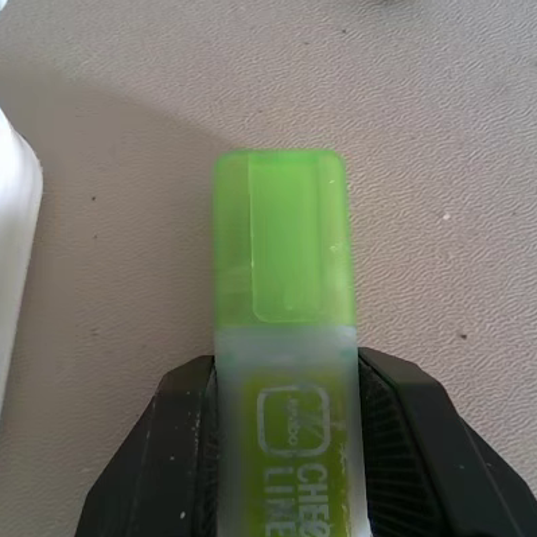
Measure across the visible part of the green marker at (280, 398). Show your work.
True size: about 2.2 cm
Endpoints: (220, 399), (358, 397)
Size in pixels = sqrt((358 - 220)^2 + (399 - 397)^2) = 138 px
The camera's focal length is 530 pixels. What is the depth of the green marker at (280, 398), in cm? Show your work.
Depth = focal length * true size / size in pixels = 530 * 2.2 / 138 = 8.4 cm
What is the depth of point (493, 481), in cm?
6.2
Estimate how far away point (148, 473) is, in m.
0.064
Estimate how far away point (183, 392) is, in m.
0.078
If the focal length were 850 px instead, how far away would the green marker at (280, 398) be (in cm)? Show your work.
Depth = focal length * true size / size in pixels = 850 * 2.2 / 138 = 13.6 cm
